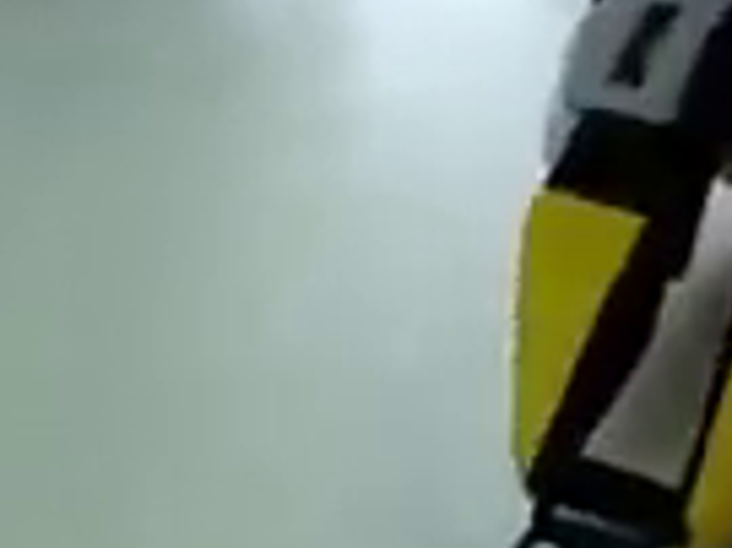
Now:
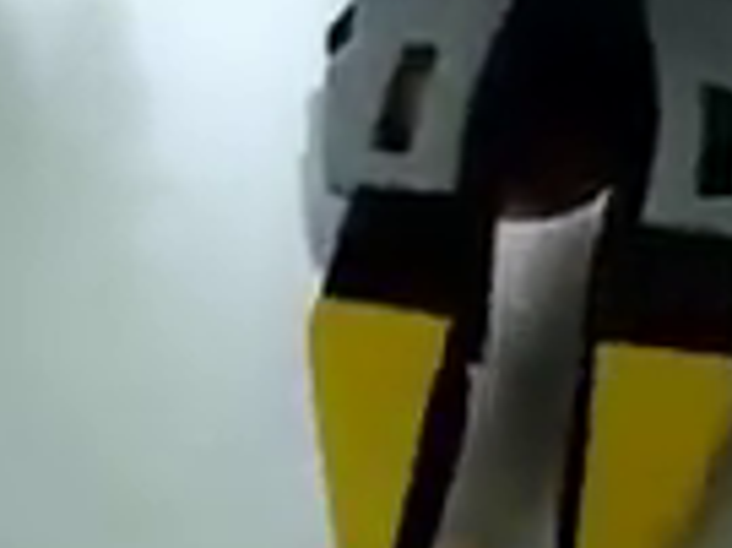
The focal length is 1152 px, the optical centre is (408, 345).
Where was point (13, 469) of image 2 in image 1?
[252, 344]
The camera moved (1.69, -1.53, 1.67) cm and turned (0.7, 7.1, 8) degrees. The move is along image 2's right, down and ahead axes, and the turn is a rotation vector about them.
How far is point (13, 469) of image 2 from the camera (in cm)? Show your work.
In image 1: (252, 344)
Lens distortion: too large to triangulate
Estimated depth ≈ 22.0 cm
